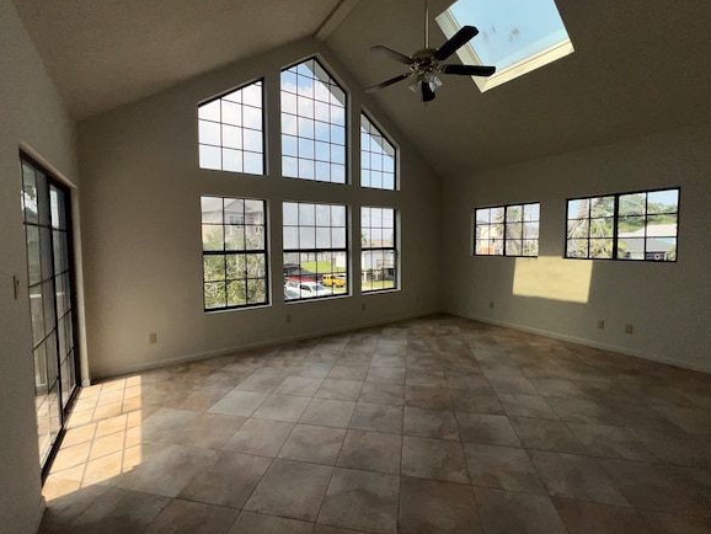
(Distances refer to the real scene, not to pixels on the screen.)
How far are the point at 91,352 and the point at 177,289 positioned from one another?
108cm

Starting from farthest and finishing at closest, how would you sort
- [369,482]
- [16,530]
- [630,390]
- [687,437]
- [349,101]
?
[349,101]
[630,390]
[687,437]
[369,482]
[16,530]

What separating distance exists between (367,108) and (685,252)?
482cm

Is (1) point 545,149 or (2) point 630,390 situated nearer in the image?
(2) point 630,390

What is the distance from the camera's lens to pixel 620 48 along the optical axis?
10.6 ft

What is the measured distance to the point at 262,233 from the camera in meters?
4.74

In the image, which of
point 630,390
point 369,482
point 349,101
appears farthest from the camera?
point 349,101

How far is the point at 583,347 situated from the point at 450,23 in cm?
464

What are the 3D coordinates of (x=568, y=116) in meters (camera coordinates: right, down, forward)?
(2.75, -1.95, 4.26)

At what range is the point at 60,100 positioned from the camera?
2796 mm

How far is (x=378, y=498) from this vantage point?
78.8 inches

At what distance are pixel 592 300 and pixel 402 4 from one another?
4.65 m

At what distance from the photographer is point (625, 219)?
4446mm

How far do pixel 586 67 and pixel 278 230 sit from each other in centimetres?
414

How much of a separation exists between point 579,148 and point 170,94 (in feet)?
18.1

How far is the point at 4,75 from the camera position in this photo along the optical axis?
162cm

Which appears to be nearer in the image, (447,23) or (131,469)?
(131,469)

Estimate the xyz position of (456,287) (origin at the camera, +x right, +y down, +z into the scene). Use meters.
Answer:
(2.03, 0.40, 6.67)

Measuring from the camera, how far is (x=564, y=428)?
8.97 feet

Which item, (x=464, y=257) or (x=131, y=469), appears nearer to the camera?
(x=131, y=469)

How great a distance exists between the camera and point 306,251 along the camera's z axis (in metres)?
5.20

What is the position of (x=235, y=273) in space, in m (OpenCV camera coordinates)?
(-1.67, 0.09, 4.58)

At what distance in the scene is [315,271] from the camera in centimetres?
534
